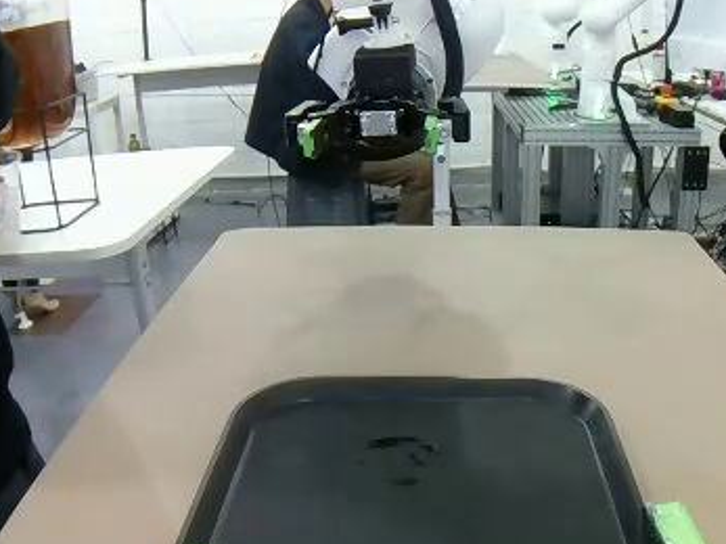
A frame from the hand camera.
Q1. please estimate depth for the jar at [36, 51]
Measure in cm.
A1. roughly 90.5 cm

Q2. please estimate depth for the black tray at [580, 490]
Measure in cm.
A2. roughly 43.9 cm

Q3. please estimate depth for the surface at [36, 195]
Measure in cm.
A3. roughly 115.0 cm

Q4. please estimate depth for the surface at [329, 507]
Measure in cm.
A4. roughly 44.1 cm

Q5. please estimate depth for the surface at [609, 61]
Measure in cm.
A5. roughly 237.4 cm

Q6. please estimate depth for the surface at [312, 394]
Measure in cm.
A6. roughly 55.3 cm

